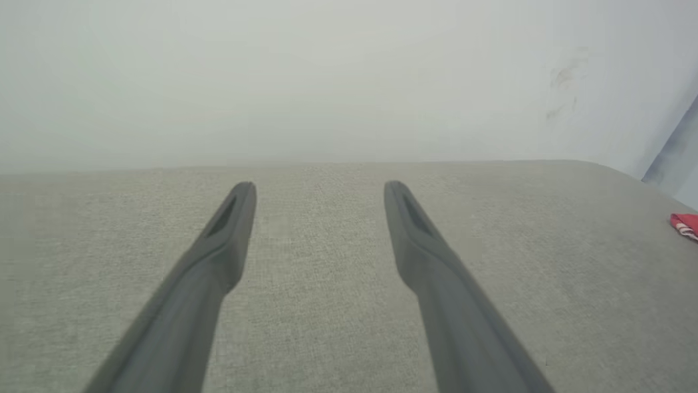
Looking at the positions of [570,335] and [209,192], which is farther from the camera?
[209,192]

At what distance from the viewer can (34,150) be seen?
459mm

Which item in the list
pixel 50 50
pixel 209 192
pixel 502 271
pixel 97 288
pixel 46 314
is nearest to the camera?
pixel 46 314

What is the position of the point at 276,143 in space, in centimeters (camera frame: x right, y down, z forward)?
(-13.1, -9.6, 57.3)

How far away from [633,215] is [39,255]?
61.5cm

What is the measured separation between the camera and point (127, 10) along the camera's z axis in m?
0.396

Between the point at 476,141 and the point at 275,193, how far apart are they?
1.732 ft

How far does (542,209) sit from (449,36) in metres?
0.345

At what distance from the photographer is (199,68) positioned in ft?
1.524

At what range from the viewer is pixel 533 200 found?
404 mm

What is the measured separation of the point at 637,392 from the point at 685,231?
29.3 cm

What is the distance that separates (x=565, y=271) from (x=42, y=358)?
15.05 inches

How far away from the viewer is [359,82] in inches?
21.79

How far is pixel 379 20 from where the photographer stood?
0.504 metres

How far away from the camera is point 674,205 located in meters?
0.472

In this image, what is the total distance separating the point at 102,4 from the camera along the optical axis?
1.257 ft

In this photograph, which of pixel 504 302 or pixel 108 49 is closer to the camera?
pixel 504 302

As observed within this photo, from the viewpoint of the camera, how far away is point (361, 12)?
0.490 metres

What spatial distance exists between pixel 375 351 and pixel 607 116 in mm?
896

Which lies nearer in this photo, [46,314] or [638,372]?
[46,314]

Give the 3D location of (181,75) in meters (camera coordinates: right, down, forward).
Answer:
(-0.253, -0.183, 0.462)

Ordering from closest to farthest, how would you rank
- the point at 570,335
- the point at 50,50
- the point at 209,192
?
the point at 570,335
the point at 209,192
the point at 50,50

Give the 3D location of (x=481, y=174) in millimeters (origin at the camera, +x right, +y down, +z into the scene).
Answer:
(180, -31, 450)
